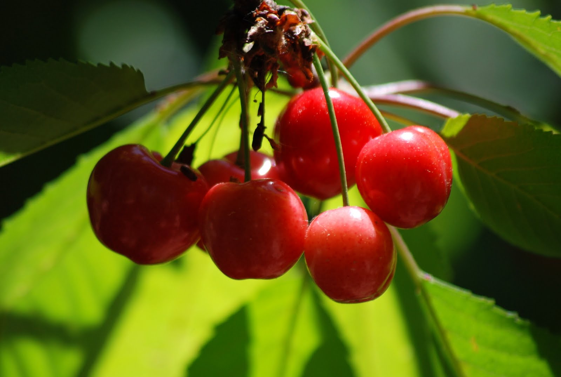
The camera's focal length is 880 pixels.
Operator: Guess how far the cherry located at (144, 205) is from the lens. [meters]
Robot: 0.143 m
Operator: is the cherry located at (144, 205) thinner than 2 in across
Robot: yes
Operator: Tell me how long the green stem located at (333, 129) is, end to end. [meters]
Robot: 0.025 m
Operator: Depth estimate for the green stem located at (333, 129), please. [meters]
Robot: 0.142 m
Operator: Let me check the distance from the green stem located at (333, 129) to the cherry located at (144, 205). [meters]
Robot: 0.033 m
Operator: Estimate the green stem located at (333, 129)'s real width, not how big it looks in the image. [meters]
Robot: 0.001 m
